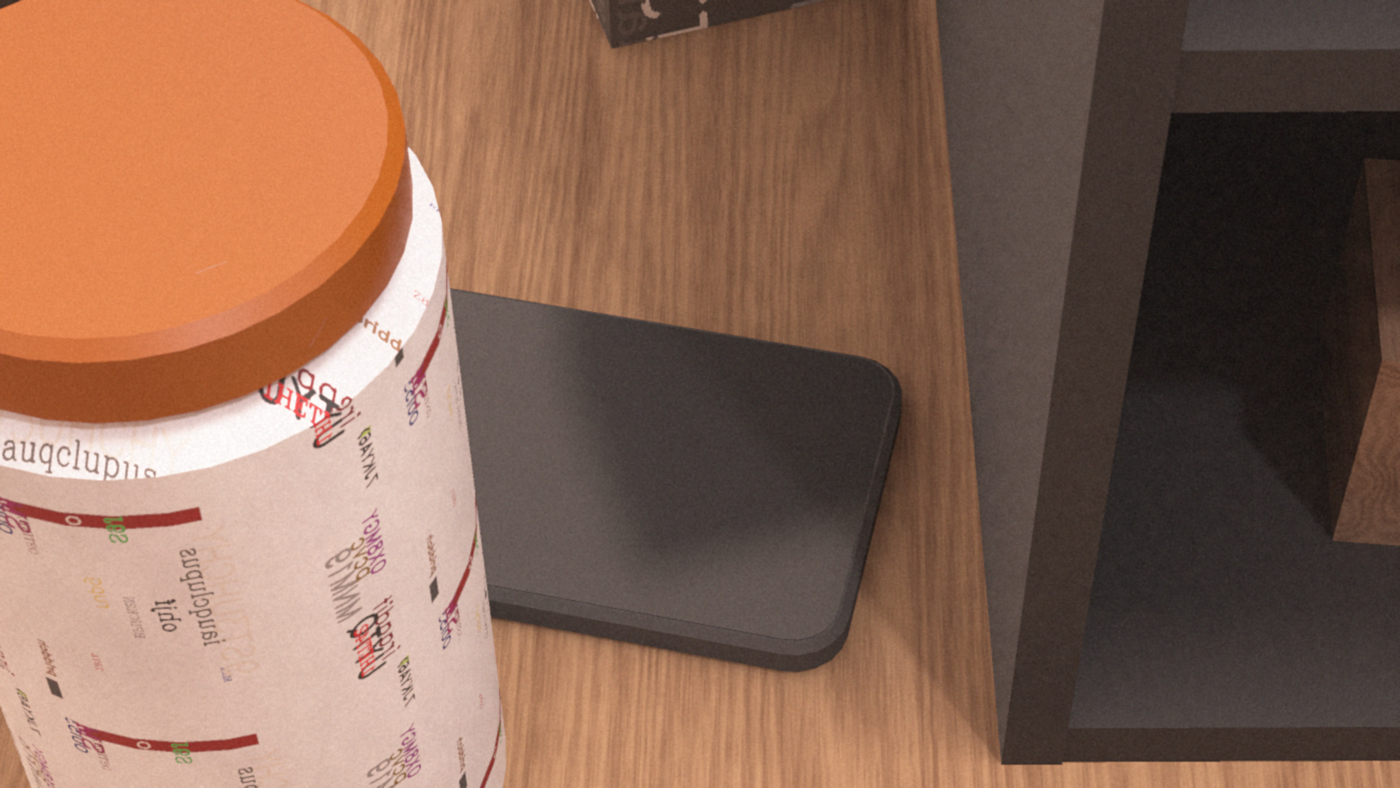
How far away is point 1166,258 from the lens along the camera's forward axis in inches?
19.78

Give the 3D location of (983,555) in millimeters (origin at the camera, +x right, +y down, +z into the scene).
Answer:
(51, 29, 468)

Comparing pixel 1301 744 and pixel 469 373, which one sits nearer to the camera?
pixel 1301 744

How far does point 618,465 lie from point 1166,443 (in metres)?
0.099

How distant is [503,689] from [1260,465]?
14.1 centimetres

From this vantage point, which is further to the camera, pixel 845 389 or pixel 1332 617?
pixel 845 389

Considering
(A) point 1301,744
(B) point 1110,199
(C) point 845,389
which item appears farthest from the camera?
(C) point 845,389

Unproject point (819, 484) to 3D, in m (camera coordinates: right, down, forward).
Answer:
(0.022, 0.016, 0.469)

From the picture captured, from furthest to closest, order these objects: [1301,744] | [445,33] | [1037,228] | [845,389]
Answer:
[445,33], [845,389], [1301,744], [1037,228]

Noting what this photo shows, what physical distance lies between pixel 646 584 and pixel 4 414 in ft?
0.522

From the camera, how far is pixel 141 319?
1.008 feet

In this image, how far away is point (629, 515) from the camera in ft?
1.527

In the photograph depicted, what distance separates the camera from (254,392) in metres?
0.320

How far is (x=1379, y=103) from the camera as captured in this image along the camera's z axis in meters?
0.326

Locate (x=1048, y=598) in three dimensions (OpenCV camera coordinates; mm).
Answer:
(54, 32, 404)

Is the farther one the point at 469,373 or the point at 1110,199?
the point at 469,373

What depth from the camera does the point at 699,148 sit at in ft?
1.769

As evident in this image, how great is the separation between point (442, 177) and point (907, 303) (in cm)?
10.0

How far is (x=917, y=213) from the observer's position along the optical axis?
1.725 feet

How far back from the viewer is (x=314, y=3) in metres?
0.571

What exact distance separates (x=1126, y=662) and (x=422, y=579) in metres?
0.137

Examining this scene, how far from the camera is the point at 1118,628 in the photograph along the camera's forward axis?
1.460 ft

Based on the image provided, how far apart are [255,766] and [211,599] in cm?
3.9
